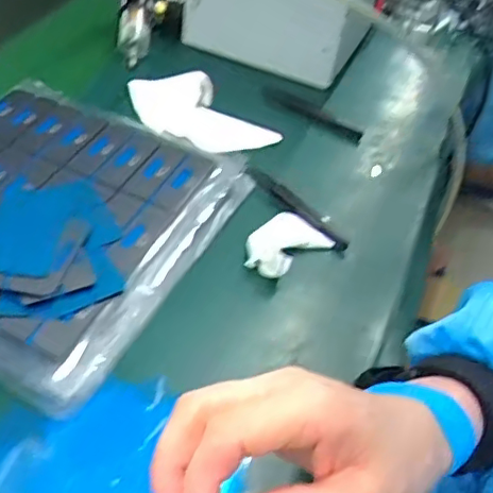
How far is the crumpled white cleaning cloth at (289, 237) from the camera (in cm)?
47.4
